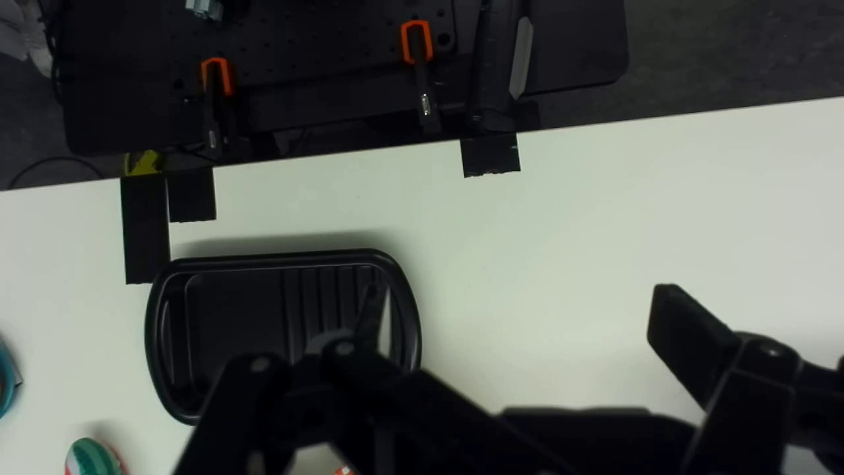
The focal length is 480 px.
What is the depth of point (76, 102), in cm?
55.3
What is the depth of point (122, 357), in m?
0.493
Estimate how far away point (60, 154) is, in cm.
158.7
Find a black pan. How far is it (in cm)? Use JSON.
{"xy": [283, 260], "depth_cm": 45.0}
